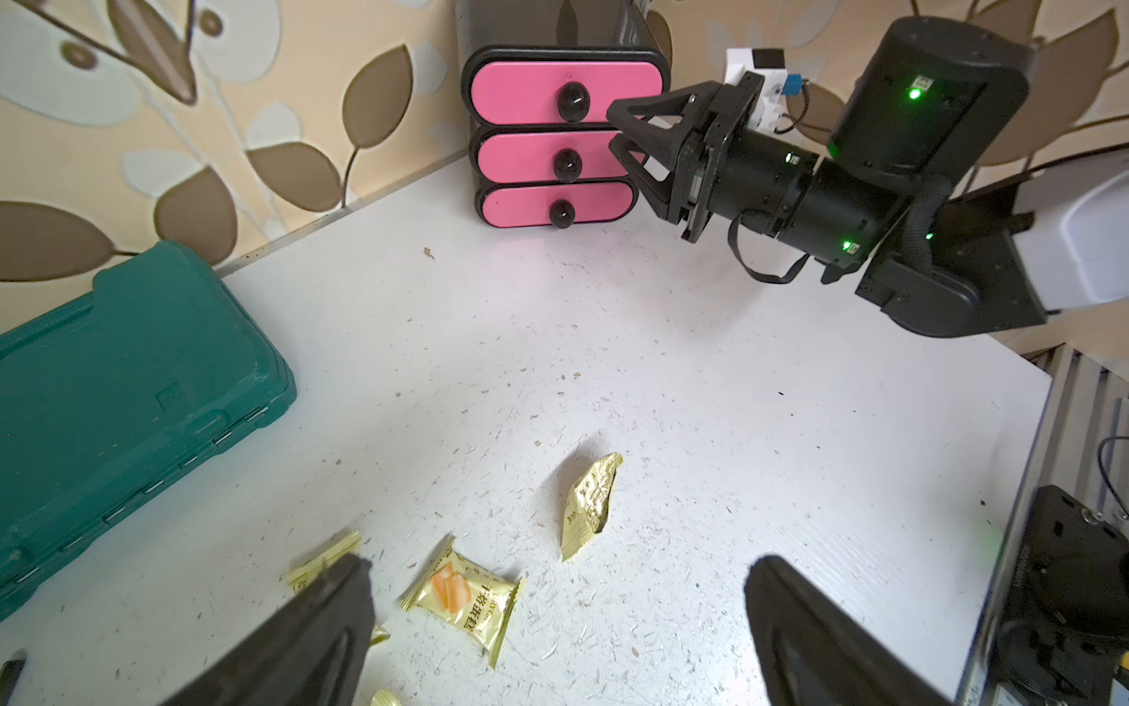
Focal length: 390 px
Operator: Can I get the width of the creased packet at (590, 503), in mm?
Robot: roughly 38mm
